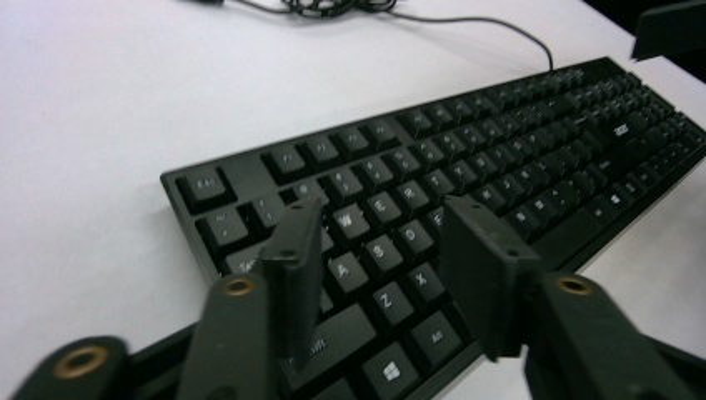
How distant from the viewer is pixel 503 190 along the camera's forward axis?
0.198 m

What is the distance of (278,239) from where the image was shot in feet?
0.266

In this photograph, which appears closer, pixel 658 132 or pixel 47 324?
pixel 47 324

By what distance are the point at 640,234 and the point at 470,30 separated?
0.236 metres

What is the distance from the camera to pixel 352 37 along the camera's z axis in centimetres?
28.9

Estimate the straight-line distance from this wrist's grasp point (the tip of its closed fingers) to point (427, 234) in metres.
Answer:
0.058

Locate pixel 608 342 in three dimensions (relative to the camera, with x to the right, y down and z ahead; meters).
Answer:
(0.036, 0.020, 0.050)

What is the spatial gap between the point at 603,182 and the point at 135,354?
10.31 inches

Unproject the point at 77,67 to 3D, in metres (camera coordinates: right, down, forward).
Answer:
(-0.149, -0.072, 0.194)

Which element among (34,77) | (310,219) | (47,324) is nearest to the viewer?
(310,219)

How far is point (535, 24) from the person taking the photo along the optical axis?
0.416 m

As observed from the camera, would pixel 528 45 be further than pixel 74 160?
Yes

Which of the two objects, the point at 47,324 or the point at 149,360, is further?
the point at 47,324

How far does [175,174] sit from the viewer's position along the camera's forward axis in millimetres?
150

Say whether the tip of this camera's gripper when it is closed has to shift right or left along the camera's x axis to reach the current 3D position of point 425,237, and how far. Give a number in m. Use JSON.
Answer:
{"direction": "right", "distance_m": 0.023}

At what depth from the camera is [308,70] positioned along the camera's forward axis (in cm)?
24.9

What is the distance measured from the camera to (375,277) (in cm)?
15.0

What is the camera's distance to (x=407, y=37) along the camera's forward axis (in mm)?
313

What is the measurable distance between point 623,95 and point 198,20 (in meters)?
0.355

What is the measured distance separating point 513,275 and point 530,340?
13 mm

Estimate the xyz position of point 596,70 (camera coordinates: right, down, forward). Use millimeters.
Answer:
(229, -121, 336)

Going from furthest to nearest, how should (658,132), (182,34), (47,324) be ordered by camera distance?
(658,132) > (182,34) > (47,324)

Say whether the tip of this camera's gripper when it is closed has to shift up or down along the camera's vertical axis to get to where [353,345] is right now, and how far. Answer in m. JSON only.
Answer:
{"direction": "down", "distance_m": 0.044}

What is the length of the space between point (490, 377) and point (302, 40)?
0.804 ft

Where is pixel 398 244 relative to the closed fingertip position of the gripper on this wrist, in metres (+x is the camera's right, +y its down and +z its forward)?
(0.011, 0.012, 0.048)

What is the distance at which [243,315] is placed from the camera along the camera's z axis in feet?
0.197

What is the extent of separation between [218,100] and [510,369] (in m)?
0.204
